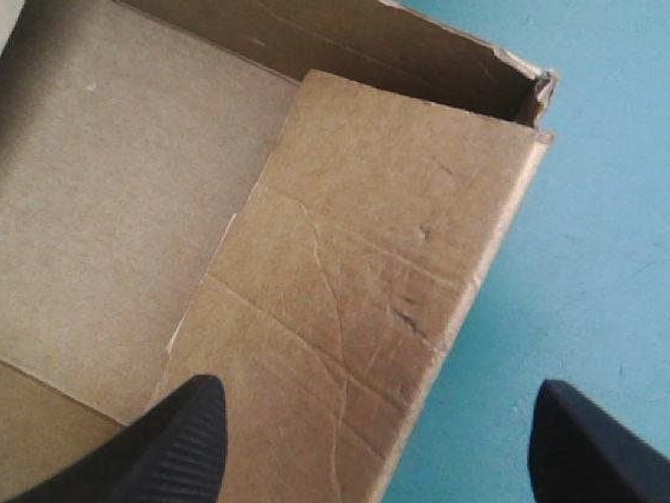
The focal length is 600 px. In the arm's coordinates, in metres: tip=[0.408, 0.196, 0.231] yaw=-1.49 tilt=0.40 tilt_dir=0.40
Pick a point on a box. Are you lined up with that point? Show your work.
Box: pixel (377, 130)
Where the gripper would land: (396, 383)
Gap right in the picture ≈ -0.010 m
Gap up in the picture ≈ 0.077 m
Picture right, in the arm's axes = (cos(yaw), sin(yaw)) = (cos(-1.49), sin(-1.49)) = (0.081, -0.997)
Picture up, in the arm's axes = (-sin(yaw), cos(yaw)) = (0.997, 0.081)
Move = gap right * picture right + gap up * picture up = -0.010 * (0.081, -0.997) + 0.077 * (0.997, 0.081) = (0.076, 0.016) m
Goal = tip + move = (0.408, 0.196) + (0.076, 0.016) = (0.484, 0.212) m
Distance to move = sqrt(0.076^2 + 0.016^2) = 0.078 m
Lined up (within 0.02 m)? 0.078 >= 0.02, so no
